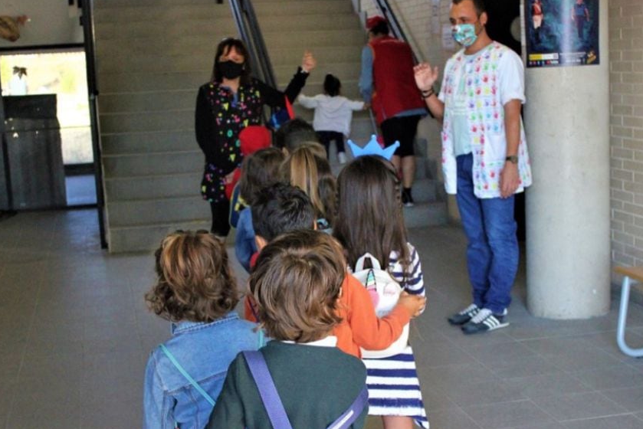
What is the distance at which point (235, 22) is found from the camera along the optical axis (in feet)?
36.5

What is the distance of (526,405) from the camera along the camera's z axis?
467cm

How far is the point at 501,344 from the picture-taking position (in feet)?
18.5

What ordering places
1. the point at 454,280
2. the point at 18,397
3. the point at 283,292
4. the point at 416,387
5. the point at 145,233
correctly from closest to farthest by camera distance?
the point at 283,292 < the point at 416,387 < the point at 18,397 < the point at 454,280 < the point at 145,233

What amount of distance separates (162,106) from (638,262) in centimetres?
596

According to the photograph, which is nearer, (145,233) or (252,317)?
(252,317)

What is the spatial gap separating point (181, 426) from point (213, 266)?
1.38ft

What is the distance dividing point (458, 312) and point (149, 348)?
1.84 meters

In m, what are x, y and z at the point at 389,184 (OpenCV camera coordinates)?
(0.22, -0.10, 3.33)

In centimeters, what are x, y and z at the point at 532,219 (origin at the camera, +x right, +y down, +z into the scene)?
(123, 3, 608)

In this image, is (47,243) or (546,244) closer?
(546,244)

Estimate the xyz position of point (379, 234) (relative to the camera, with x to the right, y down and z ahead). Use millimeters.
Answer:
(184, 62, 3304)

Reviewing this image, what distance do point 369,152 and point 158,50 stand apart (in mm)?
8478

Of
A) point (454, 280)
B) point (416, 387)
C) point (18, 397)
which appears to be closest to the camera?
point (416, 387)

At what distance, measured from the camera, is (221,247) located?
2.77 metres

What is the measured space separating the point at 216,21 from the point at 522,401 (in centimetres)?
841

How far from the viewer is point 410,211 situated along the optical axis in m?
9.45

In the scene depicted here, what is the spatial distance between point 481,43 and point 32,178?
8.13m

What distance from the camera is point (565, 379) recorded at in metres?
5.00

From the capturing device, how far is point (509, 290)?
19.6 ft

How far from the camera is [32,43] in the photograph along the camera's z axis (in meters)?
12.2

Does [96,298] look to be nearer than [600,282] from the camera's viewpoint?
No

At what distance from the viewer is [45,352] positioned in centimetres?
601
